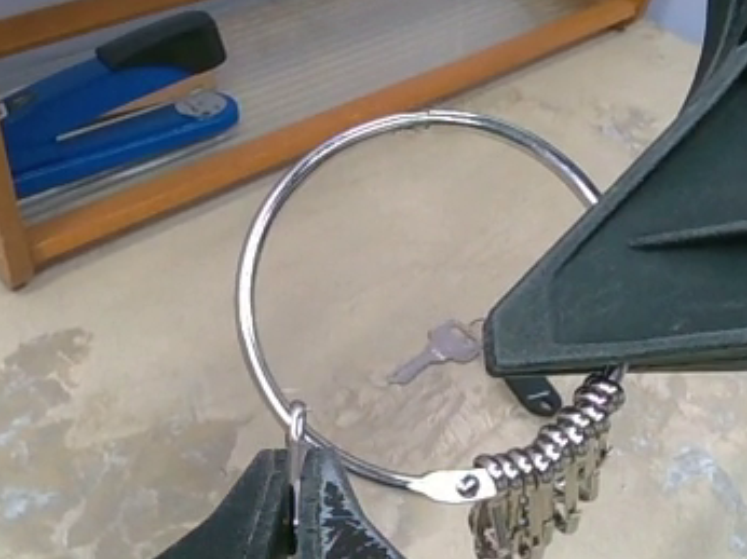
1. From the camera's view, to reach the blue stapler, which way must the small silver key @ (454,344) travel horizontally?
left
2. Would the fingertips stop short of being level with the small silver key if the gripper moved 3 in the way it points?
yes
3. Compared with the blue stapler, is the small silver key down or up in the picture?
down
